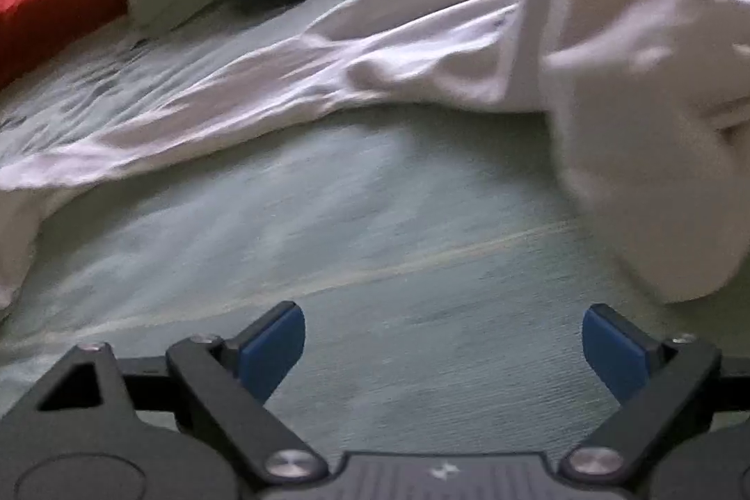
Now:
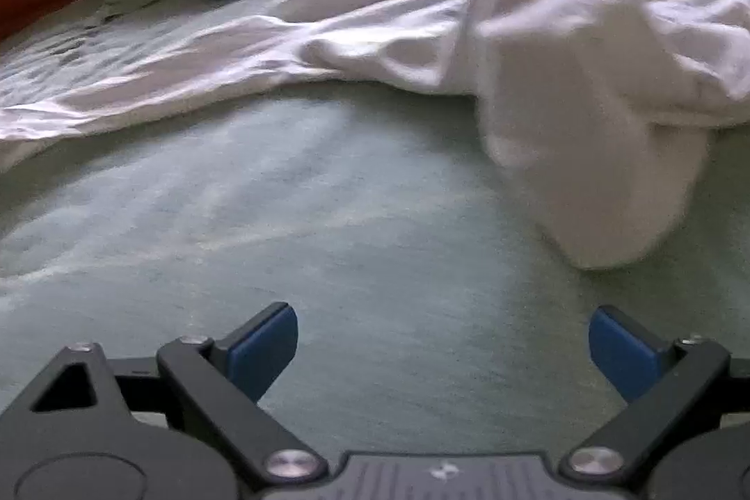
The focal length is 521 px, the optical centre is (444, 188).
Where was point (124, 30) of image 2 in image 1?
[156, 56]
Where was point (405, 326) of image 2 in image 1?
[493, 376]
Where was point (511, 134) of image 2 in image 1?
[591, 165]
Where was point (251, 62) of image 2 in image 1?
[297, 88]
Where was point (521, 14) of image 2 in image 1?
[597, 41]
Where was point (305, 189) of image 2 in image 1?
[372, 229]
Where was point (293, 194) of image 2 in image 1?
[359, 235]
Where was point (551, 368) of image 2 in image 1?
hidden
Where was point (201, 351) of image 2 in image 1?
on the gripper
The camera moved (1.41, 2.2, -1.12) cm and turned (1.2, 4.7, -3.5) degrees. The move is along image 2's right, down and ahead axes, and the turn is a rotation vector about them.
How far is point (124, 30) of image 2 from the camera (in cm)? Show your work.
In image 1: (156, 56)
Lens distortion: too large to triangulate
Depth: about 49.2 cm
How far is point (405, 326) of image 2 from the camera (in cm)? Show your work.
In image 1: (493, 376)
Lens distortion: too large to triangulate
Depth: about 19.8 cm
